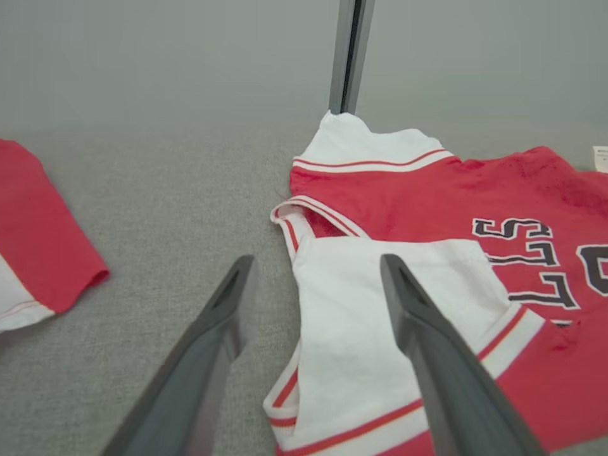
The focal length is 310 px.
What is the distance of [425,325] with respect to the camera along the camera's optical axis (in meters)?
0.074

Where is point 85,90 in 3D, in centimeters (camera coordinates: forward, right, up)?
(63.1, -42.4, 26.8)

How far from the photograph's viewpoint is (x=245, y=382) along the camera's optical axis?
5.93 inches

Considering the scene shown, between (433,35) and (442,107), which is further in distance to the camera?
(442,107)

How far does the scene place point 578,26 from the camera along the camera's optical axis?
658 mm

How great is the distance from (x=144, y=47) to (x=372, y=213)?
0.596 metres

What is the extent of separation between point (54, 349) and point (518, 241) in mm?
301

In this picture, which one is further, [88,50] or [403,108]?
[403,108]

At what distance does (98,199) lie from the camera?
9.72 inches

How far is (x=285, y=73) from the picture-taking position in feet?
2.173

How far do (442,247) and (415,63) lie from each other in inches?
24.94

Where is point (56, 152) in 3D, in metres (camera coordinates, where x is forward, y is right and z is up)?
(0.308, -0.235, 0.072)

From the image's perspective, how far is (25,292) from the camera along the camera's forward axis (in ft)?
0.573

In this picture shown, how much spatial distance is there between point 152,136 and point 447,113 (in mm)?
693

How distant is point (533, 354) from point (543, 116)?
3.029 feet

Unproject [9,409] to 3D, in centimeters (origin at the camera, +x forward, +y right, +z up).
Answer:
(14.0, -13.5, -8.3)

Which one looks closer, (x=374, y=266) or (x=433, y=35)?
(x=374, y=266)

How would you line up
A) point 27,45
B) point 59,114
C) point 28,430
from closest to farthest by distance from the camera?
point 28,430 → point 27,45 → point 59,114

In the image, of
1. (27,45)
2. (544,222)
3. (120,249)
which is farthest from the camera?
(27,45)

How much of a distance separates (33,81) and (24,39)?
0.073m

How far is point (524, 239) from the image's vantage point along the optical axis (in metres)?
0.223

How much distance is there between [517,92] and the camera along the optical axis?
2.461ft

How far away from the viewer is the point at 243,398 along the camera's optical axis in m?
0.146
